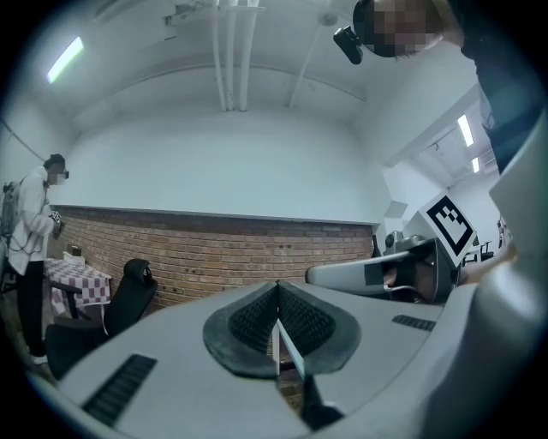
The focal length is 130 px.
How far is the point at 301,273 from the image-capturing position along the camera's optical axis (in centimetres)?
107.5

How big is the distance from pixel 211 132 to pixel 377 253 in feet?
6.628

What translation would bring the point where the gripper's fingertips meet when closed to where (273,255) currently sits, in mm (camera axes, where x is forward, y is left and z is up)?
(966, 23, -276)

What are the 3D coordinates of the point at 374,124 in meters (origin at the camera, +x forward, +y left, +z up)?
(1.287, -1.355, 1.265)

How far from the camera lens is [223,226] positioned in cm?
106.0

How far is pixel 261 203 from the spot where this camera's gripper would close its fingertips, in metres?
0.954

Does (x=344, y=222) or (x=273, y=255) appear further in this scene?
(x=344, y=222)

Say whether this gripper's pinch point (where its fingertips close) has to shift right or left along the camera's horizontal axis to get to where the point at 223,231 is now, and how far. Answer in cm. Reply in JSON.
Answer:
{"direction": "left", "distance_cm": 44.3}

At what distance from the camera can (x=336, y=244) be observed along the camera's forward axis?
3.999ft

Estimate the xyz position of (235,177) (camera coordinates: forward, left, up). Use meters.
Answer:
(1.067, 0.340, 0.347)

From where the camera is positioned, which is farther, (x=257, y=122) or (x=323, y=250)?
(x=257, y=122)

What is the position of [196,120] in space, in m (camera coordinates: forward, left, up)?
(1.176, 0.926, 1.139)

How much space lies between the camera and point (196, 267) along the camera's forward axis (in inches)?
36.39

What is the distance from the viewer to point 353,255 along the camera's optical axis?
1223 millimetres

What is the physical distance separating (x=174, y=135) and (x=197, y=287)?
1.549 m

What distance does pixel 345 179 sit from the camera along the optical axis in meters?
1.311

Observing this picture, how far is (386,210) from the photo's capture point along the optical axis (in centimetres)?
117.0

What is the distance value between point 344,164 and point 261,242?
1.303 m

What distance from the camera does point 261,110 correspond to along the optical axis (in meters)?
1.403

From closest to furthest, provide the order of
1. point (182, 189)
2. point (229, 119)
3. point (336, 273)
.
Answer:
point (336, 273)
point (182, 189)
point (229, 119)

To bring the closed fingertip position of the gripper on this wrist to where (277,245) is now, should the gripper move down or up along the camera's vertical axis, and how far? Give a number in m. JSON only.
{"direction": "down", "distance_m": 0.193}

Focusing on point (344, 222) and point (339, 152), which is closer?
point (344, 222)

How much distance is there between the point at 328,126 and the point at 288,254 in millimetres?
1808

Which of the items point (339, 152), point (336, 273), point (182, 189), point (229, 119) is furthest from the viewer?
point (339, 152)

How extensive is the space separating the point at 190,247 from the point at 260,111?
5.761 ft

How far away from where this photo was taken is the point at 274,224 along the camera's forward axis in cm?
115.6

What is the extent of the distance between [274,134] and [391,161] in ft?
4.832
